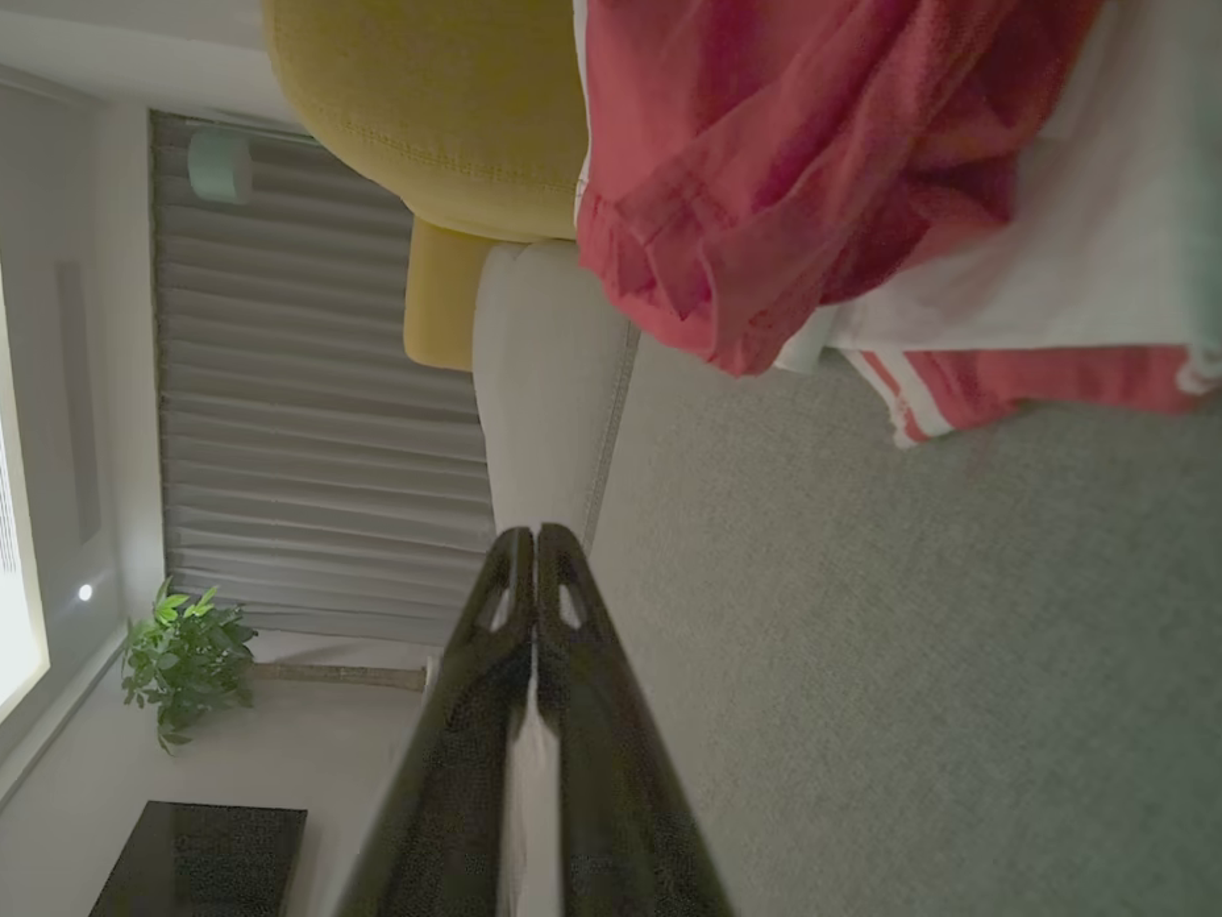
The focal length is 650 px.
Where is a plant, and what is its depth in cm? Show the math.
Position in the image: (186, 648)
Endpoints: (136, 701), (240, 616)
Span in the image = √((240 − 136)² + (701 − 616)²) = 134 px
True span ≈ 70.3 cm
Depth = focal length × true span ÷ span in the image = 650 × 70.3 ÷ 134 = 341.0 cm
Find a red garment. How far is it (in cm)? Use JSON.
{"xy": [818, 102], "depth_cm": 12.0}
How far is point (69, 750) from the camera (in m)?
3.19
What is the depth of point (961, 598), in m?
0.15
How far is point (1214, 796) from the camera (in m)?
0.10
